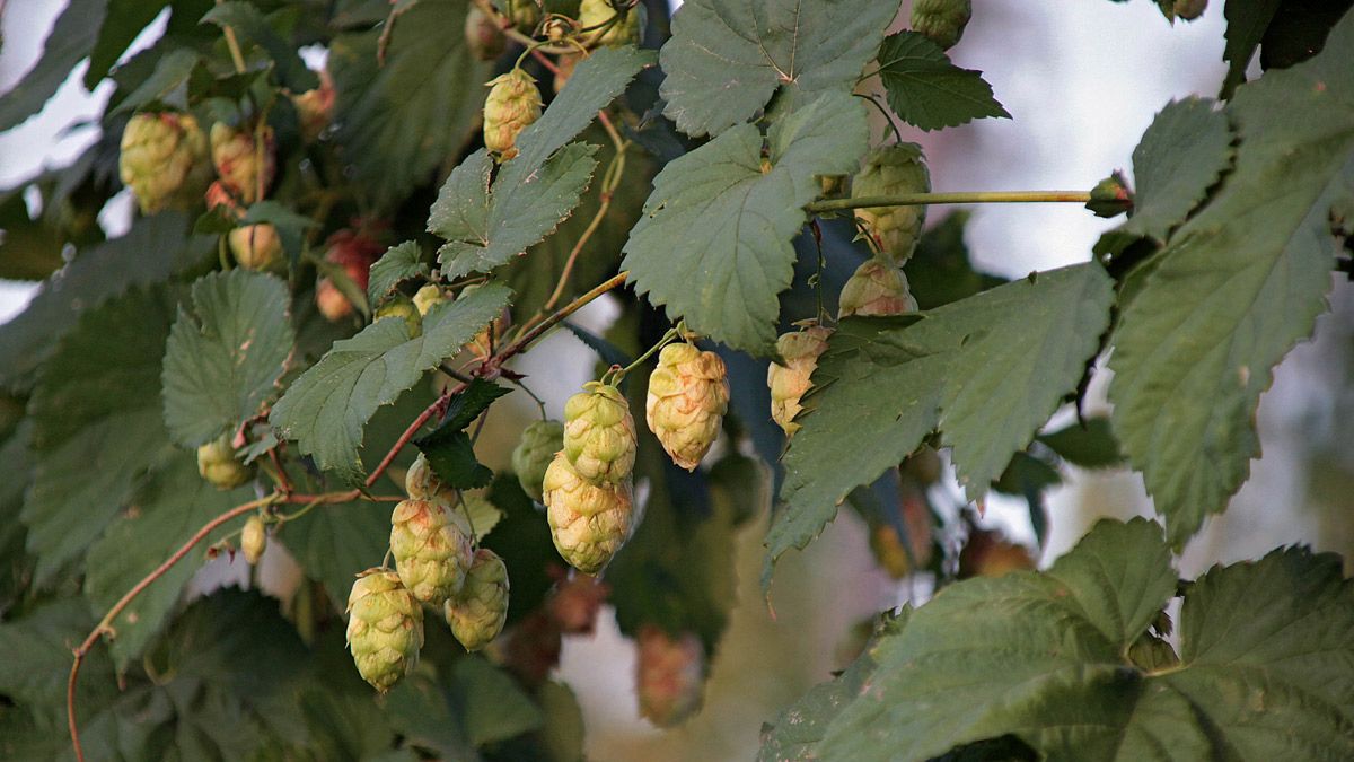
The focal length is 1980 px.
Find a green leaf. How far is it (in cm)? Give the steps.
Location: (940, 391)
Opposite edges: (766, 537), (1110, 288)
Size in pixels = sqrt((1110 - 766)^2 + (537 - 288)^2) = 425 px
Real size: about 10.7 cm
Depth = focal length * real size / size in pixels = 1980 * 10.7 / 425 = 49.8 cm
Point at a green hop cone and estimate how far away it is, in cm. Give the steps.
Location: (686, 402)
Opposite edges: (684, 466), (689, 344)
Size in pixels = sqrt((689 - 684)^2 + (466 - 344)^2) = 122 px
Real size: about 3.2 cm
Depth = focal length * real size / size in pixels = 1980 * 3.2 / 122 = 51.9 cm
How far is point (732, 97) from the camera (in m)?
0.529
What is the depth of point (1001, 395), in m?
0.477
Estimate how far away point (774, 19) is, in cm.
52.7
